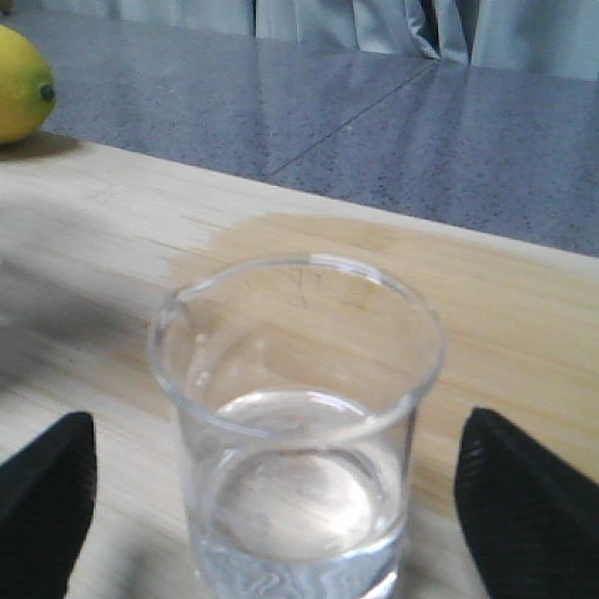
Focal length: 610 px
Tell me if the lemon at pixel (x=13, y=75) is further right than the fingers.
nope
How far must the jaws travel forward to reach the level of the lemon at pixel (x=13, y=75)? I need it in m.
0.221 m
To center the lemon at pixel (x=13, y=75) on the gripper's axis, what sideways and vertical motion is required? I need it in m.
left: 0.131 m, up: 0.062 m
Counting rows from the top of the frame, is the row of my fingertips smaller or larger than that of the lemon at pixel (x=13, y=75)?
larger
